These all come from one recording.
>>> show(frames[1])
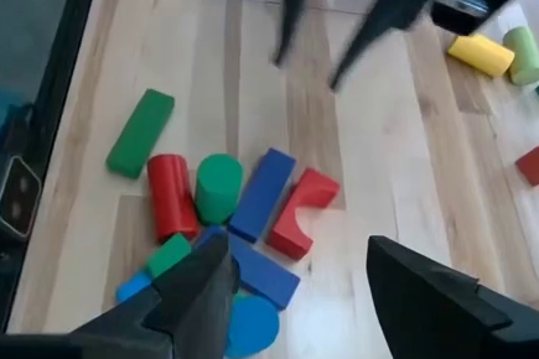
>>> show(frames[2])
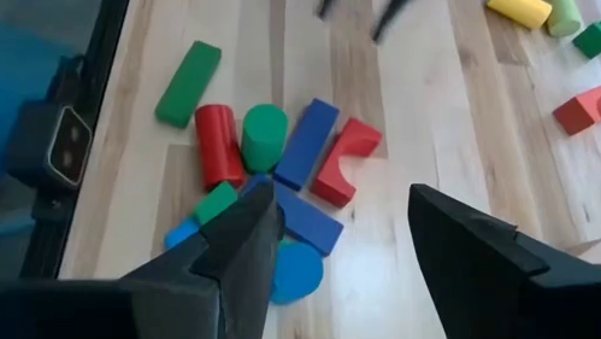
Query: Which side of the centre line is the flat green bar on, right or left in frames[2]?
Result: left
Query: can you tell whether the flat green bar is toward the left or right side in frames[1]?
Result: left
